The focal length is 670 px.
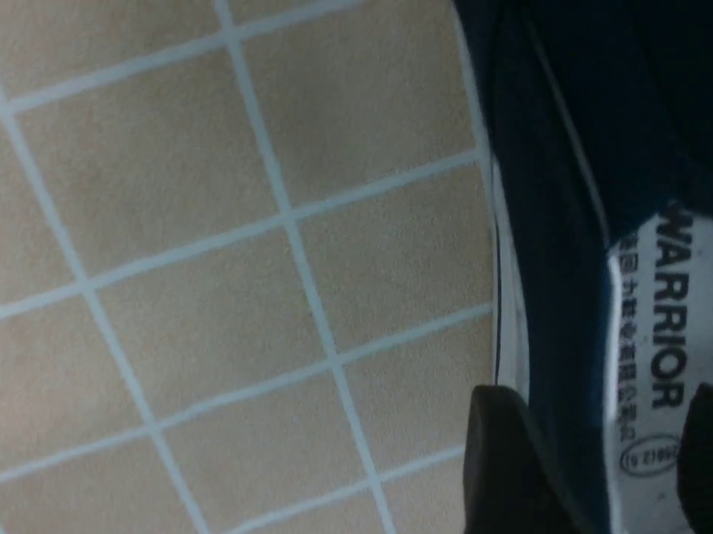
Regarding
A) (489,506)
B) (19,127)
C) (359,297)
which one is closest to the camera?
(489,506)

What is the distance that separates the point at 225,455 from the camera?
17.3cm

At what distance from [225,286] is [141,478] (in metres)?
0.057

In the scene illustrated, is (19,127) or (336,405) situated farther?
(336,405)

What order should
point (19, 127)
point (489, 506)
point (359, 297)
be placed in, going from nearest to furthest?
point (489, 506) < point (19, 127) < point (359, 297)

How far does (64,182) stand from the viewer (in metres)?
0.143

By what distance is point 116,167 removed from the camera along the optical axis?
0.473 ft

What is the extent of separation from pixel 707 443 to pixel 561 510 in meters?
0.040

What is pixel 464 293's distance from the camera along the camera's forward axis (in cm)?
16.9

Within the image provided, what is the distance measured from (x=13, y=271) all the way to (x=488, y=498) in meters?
0.115

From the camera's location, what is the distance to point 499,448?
0.095 m

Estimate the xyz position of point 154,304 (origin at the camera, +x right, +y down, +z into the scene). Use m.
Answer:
(-0.047, 0.009, 0.156)

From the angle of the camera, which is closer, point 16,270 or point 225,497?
point 16,270

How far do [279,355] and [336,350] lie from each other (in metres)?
0.014

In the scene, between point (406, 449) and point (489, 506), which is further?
point (406, 449)

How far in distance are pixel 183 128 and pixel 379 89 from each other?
0.143 ft

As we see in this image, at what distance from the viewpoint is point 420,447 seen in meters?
0.182

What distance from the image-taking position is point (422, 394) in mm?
177

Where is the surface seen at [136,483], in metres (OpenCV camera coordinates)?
(-0.056, 0.056, 0.171)

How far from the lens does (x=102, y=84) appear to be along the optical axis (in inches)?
5.43

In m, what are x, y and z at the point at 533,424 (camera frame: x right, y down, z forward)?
(0.027, 0.024, 0.102)

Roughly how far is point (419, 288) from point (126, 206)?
0.234 feet

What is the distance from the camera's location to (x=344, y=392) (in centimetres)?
17.3
